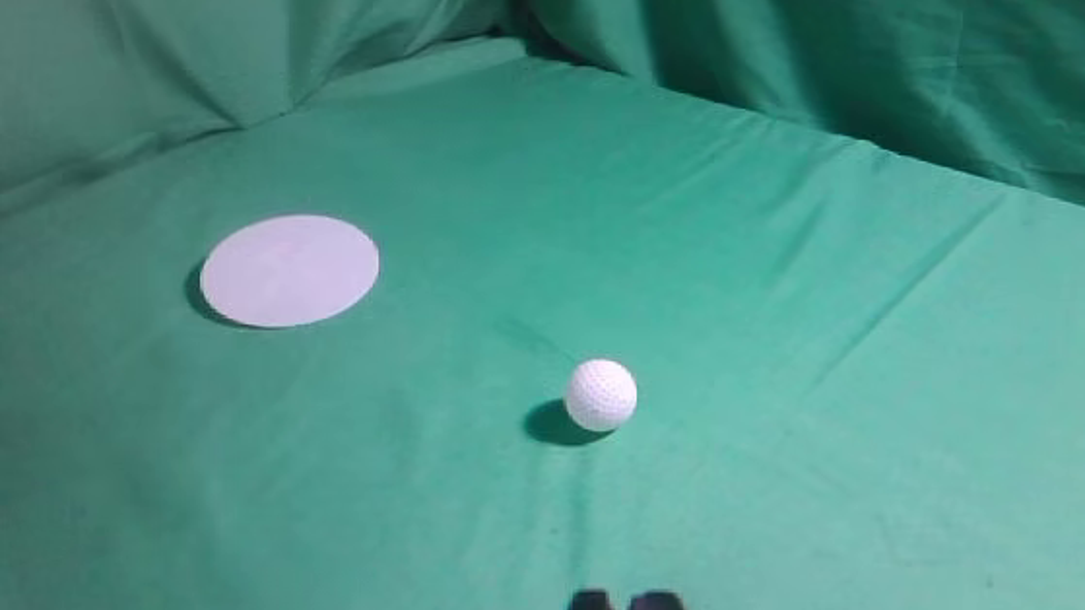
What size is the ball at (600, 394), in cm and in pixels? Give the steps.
Actual size: about 3.9 cm
Edges: (600, 360), (600, 430)
Apparent size = 430 - 360 = 70 px
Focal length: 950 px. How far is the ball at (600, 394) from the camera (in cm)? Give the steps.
Distance from the camera = focal length * actual size / apparent size = 950 * 3.9 / 70 = 52.9 cm
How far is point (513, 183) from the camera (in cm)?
78.6
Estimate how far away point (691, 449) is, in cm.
53.3
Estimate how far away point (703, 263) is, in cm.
67.8
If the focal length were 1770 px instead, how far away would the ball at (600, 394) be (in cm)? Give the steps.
Distance from the camera = focal length * actual size / apparent size = 1770 * 3.9 / 70 = 98.6 cm
